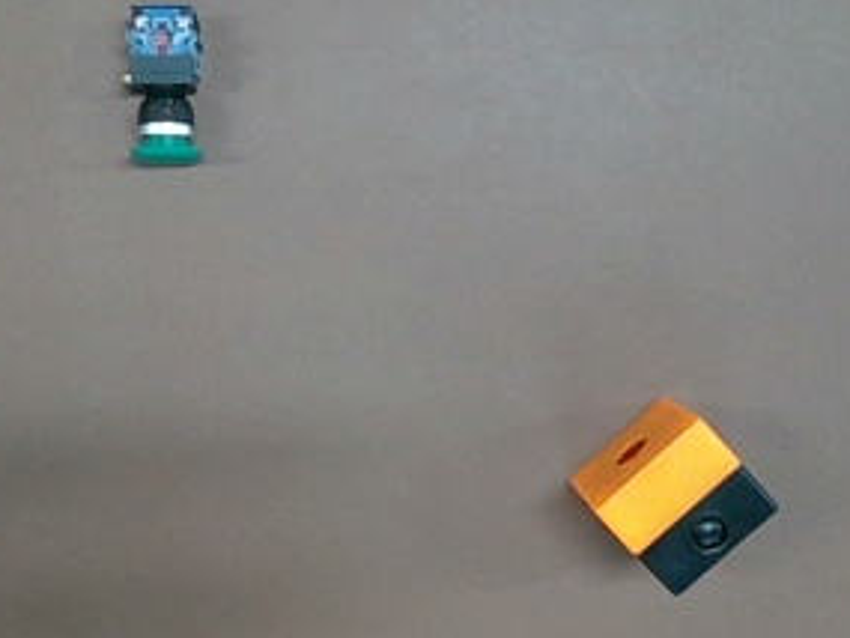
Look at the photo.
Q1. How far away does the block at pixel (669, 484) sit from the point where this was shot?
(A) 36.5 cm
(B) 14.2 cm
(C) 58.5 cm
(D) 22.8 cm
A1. C

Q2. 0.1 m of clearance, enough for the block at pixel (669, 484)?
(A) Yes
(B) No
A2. A

